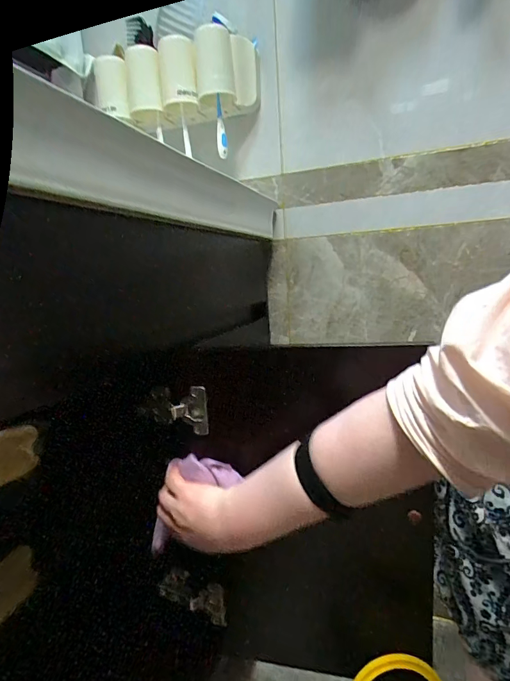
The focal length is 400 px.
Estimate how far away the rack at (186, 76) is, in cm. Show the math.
Edge pixels: (95, 95), (259, 61)
Physical size ≈ 31.2 cm
Size in the image = sqrt((259 - 95)^2 + (95 - 61)^2) = 167 px
Distance from the camera = focal length * physical size / size in the image = 400 * 31.2 / 167 = 74.7 cm
